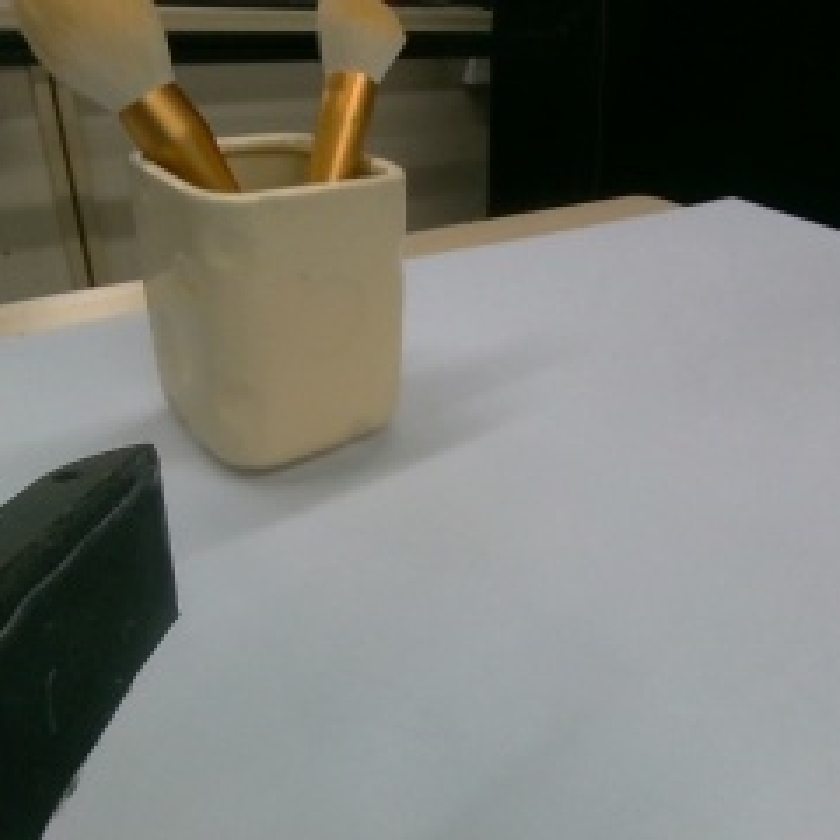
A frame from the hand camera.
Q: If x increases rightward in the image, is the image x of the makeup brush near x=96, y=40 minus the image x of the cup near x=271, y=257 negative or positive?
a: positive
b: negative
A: b
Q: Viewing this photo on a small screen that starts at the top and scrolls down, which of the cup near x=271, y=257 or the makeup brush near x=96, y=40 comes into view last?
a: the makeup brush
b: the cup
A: b
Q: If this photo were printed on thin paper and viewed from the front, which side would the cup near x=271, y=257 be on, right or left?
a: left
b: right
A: a
